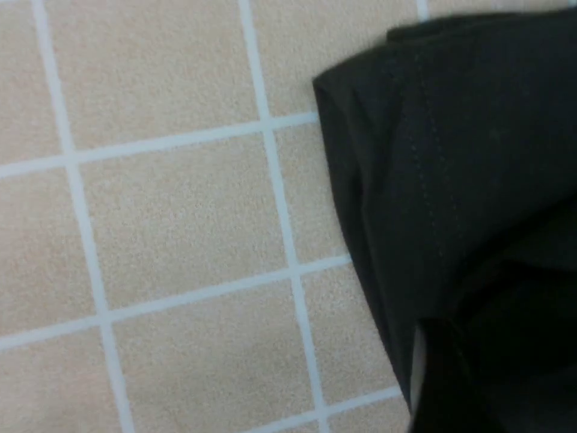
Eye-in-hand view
Where along the depth axis is the shirt @ (504, 150), counting from the camera? (in mm) Leave out the unit.
Answer: 137
What is the depth value of the point at (446, 169)? (in mm) Leave out the unit.
Answer: 135
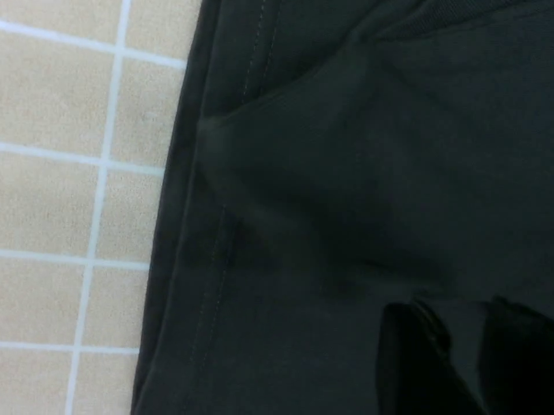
Where along the depth axis is the point at (430, 261), counting from the camera? (in mm) Leave out the unit.
Answer: 240
What is the depth value of the dark shirt @ (375, 173)? (in mm) Leave out the unit.
Answer: 217
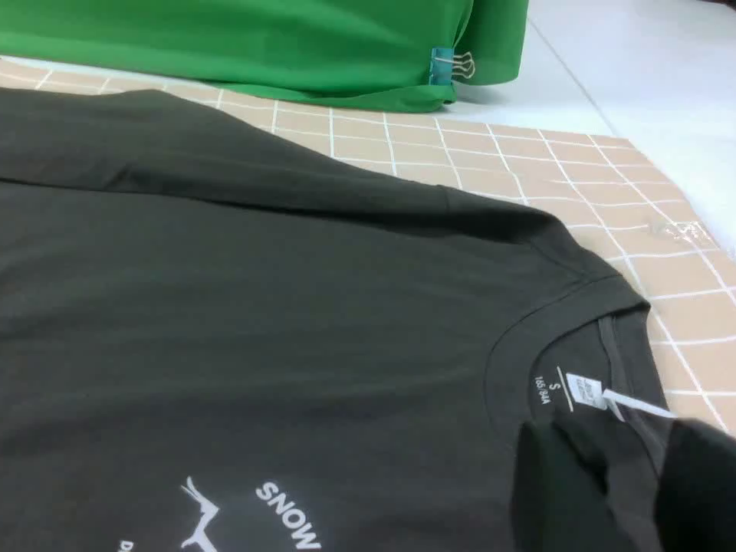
Where along the depth axis is the white tag @ (584, 390), counting from the camera? (in mm) Leave out the unit.
Answer: 344
What is the depth value of the point at (287, 187)? (in mm) Leave out the unit.
Answer: 469
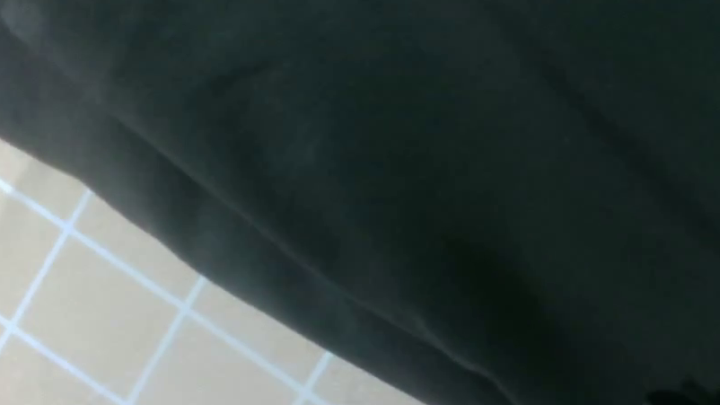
Where along the depth axis is the point at (414, 4), counting from the camera? (in mm) Leave out the unit.
Answer: 224
What is the depth value of the point at (261, 315)? (in mm) Leave out the unit.
Answer: 258
